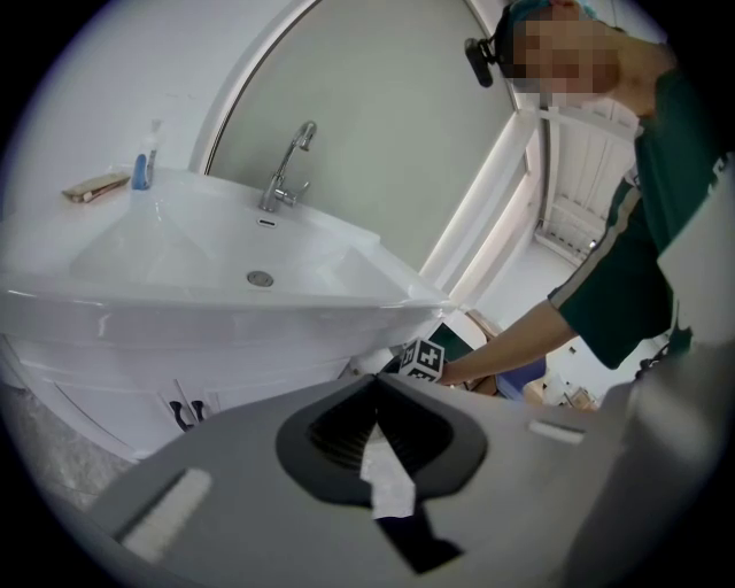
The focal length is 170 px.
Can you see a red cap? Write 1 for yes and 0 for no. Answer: 0
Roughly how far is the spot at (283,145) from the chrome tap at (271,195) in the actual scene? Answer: 275 millimetres
